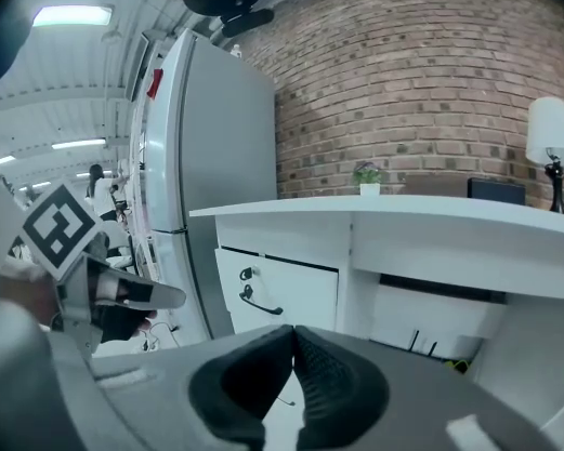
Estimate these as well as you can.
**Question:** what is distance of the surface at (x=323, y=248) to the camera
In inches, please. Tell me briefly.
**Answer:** The camera is separated from the surface at (x=323, y=248) by 8.3 in.

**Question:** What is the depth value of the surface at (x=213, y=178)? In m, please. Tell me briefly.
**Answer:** The distance between the lens and the surface at (x=213, y=178) is 0.594 m.

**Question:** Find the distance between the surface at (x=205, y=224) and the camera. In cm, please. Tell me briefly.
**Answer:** Along the camera's viewing axis, the surface at (x=205, y=224) is 57.3 cm out.

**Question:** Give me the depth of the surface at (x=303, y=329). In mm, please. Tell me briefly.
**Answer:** The surface at (x=303, y=329) sits 91 mm from the camera.

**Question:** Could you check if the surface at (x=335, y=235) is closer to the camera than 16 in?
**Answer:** yes

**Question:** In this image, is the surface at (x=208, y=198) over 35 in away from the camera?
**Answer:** no

